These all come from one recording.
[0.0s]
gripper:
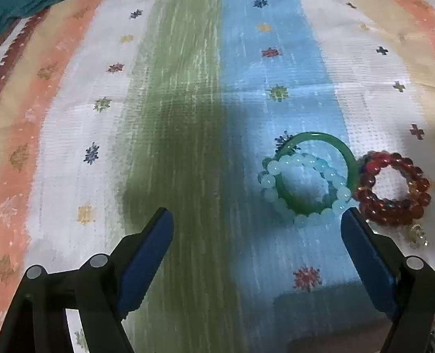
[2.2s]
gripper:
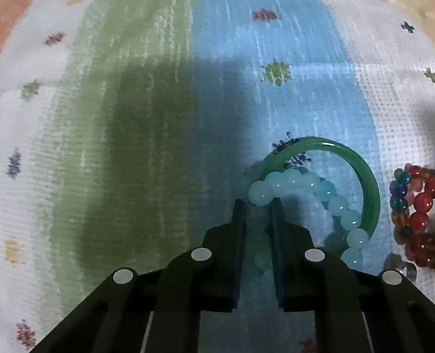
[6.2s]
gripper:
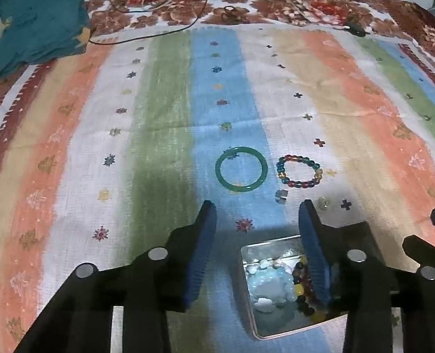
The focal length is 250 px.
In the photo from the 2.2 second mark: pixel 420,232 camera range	11.7 centimeters
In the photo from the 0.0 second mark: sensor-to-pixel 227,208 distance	20.0 centimeters
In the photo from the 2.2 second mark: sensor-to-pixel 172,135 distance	14.4 centimeters
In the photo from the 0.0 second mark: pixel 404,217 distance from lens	17.4 centimeters
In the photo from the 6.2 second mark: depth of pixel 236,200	32.9 centimeters
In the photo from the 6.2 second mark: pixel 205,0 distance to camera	72.3 centimeters
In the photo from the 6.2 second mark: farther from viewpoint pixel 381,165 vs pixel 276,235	pixel 381,165
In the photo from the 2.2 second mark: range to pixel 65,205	13.0 centimeters
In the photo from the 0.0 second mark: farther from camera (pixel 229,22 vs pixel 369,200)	pixel 229,22
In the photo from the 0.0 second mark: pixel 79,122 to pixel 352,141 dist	28.0 centimeters
